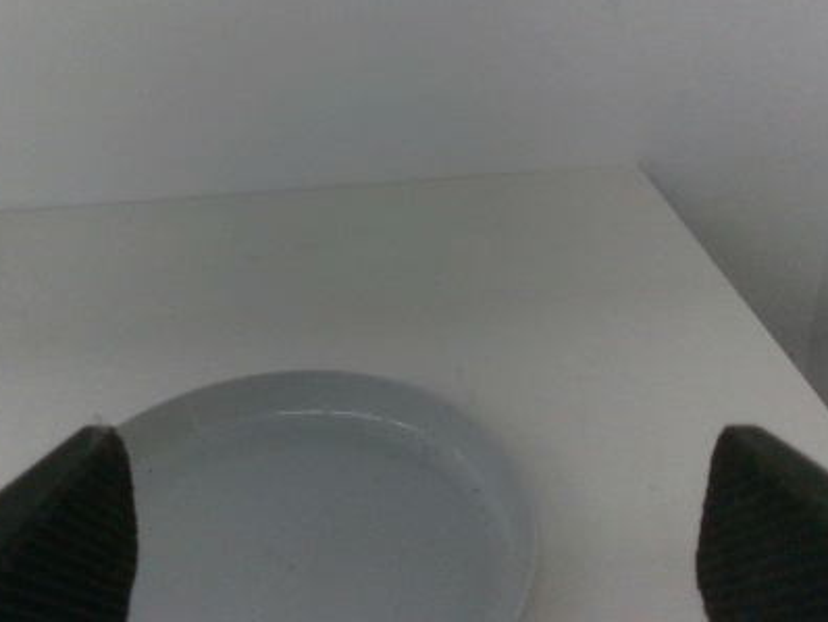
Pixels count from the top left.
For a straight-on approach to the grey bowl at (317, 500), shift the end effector 28 millimetres to the left and 151 millimetres down.
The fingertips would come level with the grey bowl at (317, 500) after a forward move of 212 millimetres.
